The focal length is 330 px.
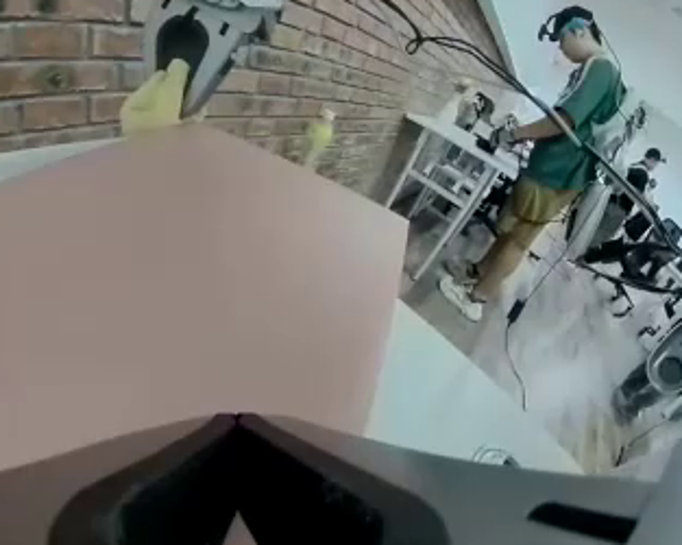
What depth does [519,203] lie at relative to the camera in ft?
5.544

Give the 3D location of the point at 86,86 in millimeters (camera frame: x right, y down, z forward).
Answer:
(-394, -313, 379)

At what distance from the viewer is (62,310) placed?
103 millimetres

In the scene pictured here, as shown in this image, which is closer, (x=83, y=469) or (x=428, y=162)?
(x=83, y=469)

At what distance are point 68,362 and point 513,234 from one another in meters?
2.008

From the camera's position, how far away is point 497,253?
1.912 m

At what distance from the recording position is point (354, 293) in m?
0.191

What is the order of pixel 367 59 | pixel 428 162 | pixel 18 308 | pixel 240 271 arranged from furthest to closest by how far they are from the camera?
pixel 428 162
pixel 367 59
pixel 240 271
pixel 18 308

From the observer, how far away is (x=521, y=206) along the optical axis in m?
1.681

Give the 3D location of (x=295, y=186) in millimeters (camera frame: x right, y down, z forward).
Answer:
(-37, -73, 274)

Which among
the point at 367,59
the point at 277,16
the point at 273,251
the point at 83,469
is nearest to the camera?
the point at 83,469

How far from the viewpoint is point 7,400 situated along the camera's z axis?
0.250 ft

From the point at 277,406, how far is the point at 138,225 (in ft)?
0.396

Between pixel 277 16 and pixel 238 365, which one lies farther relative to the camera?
pixel 277 16

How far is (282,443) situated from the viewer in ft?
0.272

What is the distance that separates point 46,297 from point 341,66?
1.075 meters

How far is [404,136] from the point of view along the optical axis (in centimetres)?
181.0

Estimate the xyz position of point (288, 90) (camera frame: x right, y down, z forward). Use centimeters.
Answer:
(-11.9, -49.6, 82.2)

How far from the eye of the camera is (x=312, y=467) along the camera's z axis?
0.073m

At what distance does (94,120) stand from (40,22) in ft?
0.638

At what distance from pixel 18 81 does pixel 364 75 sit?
41.96 inches

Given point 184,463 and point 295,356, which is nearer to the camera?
point 184,463
